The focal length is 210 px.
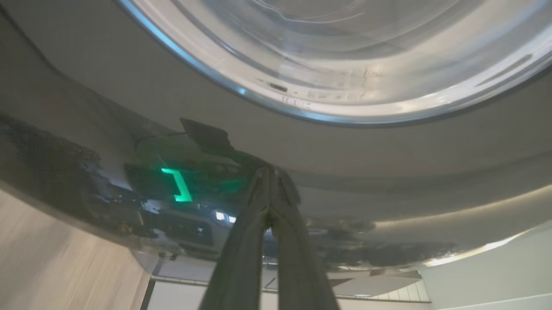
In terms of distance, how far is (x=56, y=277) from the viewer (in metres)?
0.65

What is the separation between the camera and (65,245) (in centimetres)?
65.8
